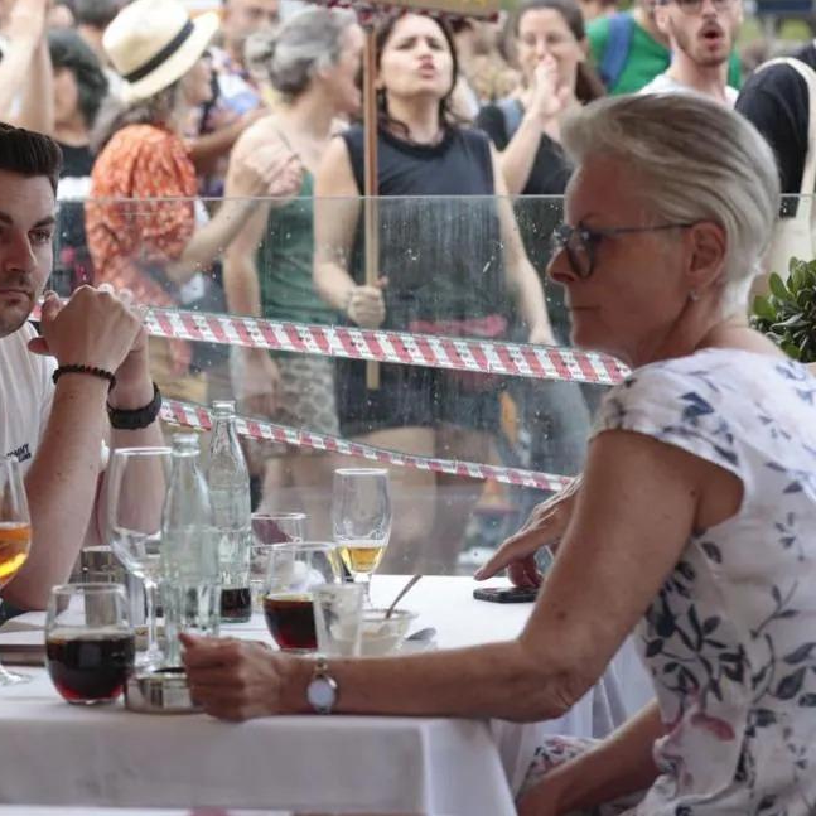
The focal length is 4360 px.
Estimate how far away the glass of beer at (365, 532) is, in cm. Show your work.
Opposite edges: (360, 467), (360, 583)
True span ~ 20.8 cm
Apparent span = 583 - 467 = 116 px
Depth = focal length * true span / apparent span = 4360 * 20.8 / 116 = 781.8 cm
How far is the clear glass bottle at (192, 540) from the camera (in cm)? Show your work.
Opposite edges: (175, 442), (175, 667)
True span ~ 37.0 cm
Apparent span = 667 - 442 = 225 px
Depth = focal length * true span / apparent span = 4360 * 37.0 / 225 = 717.0 cm
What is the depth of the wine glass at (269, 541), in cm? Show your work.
Opposite edges: (257, 512), (257, 598)
True span ~ 15.5 cm
Apparent span = 598 - 512 = 86 px
Depth = focal length * true span / apparent span = 4360 * 15.5 / 86 = 785.8 cm
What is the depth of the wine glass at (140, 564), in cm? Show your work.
Opposite edges: (154, 446), (139, 664)
True span ~ 37.9 cm
Apparent span = sqrt((154 - 139)**2 + (664 - 446)**2) = 219 px
Depth = focal length * true span / apparent span = 4360 * 37.9 / 219 = 754.5 cm
